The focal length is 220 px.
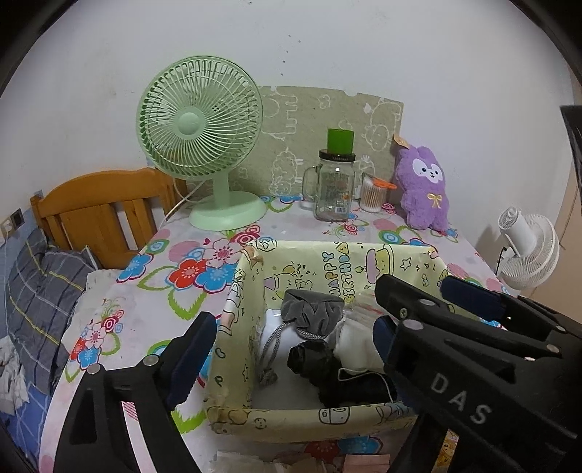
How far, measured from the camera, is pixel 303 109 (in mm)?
446

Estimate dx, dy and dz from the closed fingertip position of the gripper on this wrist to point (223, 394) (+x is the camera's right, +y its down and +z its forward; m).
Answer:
(-0.036, 0.037, -0.035)

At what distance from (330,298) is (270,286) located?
6.8 centimetres

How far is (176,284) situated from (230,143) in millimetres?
225

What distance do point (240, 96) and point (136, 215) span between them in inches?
20.17

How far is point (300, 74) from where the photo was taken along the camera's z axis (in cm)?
39.4

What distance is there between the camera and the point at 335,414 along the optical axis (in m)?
0.086

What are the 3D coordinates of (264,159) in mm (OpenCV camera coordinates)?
(-71, -237, 520)

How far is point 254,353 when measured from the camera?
0.172 meters

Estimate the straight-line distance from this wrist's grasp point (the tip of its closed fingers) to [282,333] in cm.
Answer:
10.9

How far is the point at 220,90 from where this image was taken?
0.808 ft

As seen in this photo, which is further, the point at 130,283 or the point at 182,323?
the point at 130,283

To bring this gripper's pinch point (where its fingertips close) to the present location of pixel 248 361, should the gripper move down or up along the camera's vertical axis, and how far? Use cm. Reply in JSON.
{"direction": "down", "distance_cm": 4.5}

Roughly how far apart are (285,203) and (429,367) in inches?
19.97

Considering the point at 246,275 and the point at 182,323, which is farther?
the point at 182,323

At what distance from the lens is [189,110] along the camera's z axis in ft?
0.818

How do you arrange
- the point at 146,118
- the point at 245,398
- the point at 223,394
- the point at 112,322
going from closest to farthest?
the point at 223,394 < the point at 245,398 < the point at 112,322 < the point at 146,118

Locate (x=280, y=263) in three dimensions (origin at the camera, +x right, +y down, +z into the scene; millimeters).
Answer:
(-12, 9, 211)

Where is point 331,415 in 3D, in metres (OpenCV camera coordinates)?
(0.018, 0.077, 0.085)

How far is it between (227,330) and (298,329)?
9.7 centimetres

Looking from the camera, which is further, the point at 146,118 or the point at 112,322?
the point at 146,118

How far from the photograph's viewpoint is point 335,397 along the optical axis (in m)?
0.158

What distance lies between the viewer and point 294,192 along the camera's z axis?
57.0 centimetres

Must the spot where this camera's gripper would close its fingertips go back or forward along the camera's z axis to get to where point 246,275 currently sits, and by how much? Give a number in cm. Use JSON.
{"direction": "forward", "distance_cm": 4.6}

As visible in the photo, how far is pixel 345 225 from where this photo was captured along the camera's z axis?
1.463ft

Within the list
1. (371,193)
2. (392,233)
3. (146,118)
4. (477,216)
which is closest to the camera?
(146,118)

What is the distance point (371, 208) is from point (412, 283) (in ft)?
1.045
